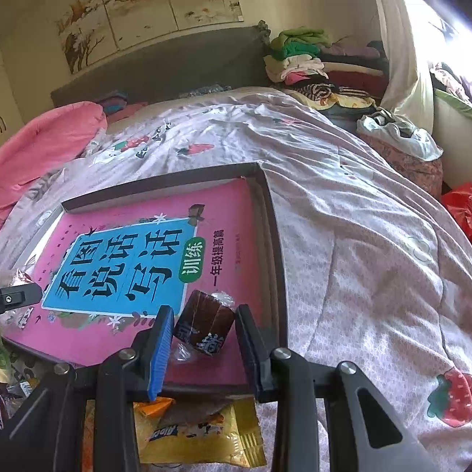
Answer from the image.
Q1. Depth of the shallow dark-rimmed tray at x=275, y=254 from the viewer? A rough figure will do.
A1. 15 cm

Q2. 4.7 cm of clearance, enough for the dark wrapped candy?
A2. yes

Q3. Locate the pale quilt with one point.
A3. x=353, y=254

